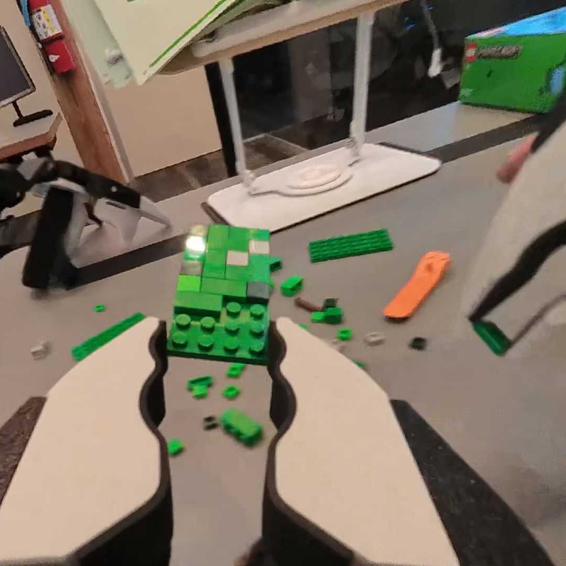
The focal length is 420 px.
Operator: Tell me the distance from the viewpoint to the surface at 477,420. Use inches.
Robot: 8.3 inches
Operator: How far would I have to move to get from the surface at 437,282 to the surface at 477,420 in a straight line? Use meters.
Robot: 0.120 meters
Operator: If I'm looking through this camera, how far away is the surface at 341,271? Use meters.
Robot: 0.353 meters
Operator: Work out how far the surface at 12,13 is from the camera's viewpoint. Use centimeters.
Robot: 294.1 centimeters
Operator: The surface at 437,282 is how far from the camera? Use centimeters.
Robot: 31.2 centimeters
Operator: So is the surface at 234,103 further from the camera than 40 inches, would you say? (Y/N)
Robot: N
